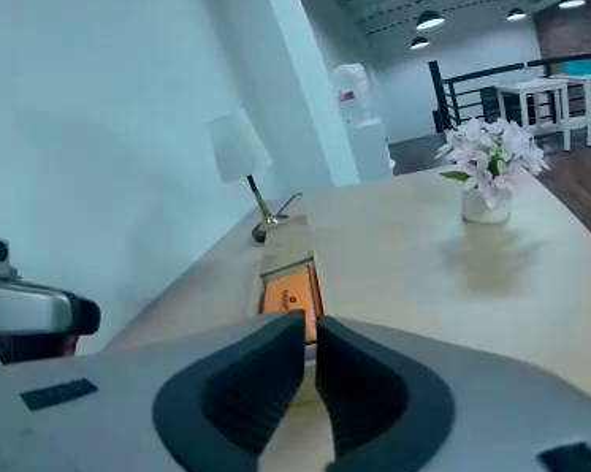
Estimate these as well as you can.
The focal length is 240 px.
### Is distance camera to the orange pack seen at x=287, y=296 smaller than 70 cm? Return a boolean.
true

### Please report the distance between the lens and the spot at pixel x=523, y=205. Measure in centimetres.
37.9

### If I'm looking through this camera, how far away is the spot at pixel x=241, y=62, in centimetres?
101.0

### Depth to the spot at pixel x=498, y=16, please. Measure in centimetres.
246.3

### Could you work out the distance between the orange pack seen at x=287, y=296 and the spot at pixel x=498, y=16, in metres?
6.094

